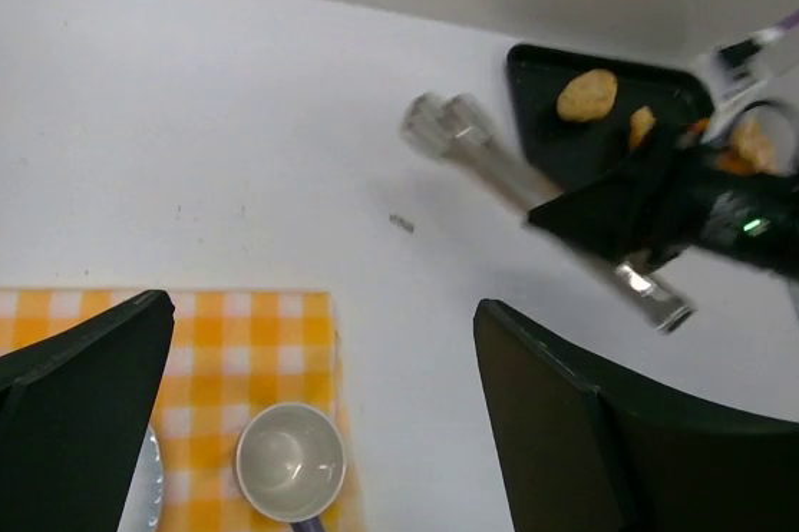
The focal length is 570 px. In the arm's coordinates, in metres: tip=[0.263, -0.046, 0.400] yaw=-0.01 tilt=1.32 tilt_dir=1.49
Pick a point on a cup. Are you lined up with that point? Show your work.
Cup: at (290, 459)
Where the gripper would land if lowered straight down: (215, 436)
Error right in the image: about 0.059 m
Error up in the image: about -0.018 m
Image right, in the arm's axes = (cos(yaw), sin(yaw)) = (cos(-0.01), sin(-0.01)) = (1.000, -0.010)
Image up, in the arm's axes = (-sin(yaw), cos(yaw)) = (0.010, 1.000)
Move = error right * image right + error up * image up = 0.059 * (1.000, -0.010) + (-0.018) * (0.010, 1.000) = (0.059, -0.019) m
New position = tip + move = (0.263, -0.046) + (0.059, -0.019) = (0.322, -0.065) m
Length of the move = sqrt(0.059^2 + (-0.019)^2) = 0.062 m
Lined up (within 0.02 m)? 0.062 >= 0.02, so no
